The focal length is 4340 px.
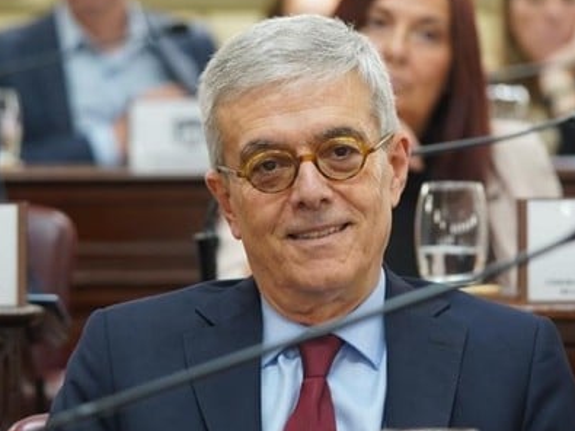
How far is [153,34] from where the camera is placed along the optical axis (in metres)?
11.9

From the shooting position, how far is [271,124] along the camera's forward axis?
16.5ft

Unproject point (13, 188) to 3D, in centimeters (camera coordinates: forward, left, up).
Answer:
(1051, 66, 7)

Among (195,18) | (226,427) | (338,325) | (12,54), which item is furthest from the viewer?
(195,18)

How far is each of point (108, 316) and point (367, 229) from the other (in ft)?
1.13

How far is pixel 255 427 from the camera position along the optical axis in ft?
16.2

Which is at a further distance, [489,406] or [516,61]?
[516,61]

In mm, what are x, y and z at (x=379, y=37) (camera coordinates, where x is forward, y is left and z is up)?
(8610, -182, 354)

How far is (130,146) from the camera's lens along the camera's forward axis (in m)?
10.5

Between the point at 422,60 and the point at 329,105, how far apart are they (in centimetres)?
356

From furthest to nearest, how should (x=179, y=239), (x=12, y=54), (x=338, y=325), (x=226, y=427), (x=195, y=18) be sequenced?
(x=195, y=18), (x=12, y=54), (x=179, y=239), (x=226, y=427), (x=338, y=325)

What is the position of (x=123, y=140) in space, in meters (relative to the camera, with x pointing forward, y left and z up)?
(11.40, 0.43, 0.20)

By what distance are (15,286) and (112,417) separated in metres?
1.88

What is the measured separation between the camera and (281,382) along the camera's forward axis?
16.5 feet

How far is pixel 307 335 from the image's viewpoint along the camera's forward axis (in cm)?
415

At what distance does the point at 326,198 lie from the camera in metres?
5.03

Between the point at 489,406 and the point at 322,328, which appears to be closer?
the point at 322,328

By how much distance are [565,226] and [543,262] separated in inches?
3.6

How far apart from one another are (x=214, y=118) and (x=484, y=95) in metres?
3.48

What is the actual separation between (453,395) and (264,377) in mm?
222

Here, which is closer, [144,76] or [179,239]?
[179,239]

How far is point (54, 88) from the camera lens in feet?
39.6

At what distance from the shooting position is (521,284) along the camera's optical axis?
720cm
